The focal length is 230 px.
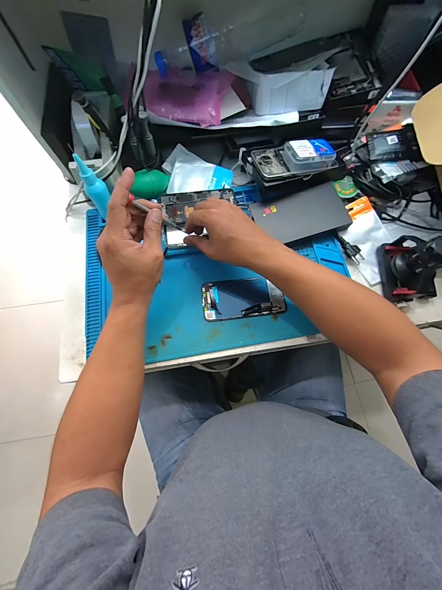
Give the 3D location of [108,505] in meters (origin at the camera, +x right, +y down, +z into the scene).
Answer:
(-0.120, 0.223, 0.244)

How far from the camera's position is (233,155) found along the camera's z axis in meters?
0.473

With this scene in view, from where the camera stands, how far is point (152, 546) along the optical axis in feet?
0.691

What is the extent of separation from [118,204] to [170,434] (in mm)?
469

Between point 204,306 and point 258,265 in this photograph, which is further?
point 204,306

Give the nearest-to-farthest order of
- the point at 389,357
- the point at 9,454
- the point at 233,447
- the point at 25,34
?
the point at 389,357
the point at 233,447
the point at 25,34
the point at 9,454

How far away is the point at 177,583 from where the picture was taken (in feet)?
0.585

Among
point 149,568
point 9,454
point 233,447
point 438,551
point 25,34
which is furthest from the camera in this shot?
point 9,454

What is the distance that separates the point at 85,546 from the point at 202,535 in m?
0.108

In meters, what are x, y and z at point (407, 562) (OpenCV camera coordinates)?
(0.129, 0.185, 0.159)

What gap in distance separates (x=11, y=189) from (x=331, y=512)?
227.8cm

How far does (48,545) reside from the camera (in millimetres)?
212

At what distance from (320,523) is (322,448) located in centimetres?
10.0

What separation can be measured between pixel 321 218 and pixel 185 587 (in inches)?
20.36

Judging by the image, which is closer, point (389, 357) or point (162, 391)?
point (389, 357)

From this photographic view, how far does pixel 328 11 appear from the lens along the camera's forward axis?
0.467m

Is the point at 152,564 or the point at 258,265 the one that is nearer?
the point at 152,564

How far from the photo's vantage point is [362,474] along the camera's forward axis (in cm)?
23.2

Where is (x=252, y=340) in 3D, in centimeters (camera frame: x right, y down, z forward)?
(5.5, 7.8, 39.3)

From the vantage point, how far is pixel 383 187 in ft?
1.526

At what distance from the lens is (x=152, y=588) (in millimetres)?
180

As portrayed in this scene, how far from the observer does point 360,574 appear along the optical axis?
0.535ft

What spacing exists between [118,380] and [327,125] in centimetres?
60.6
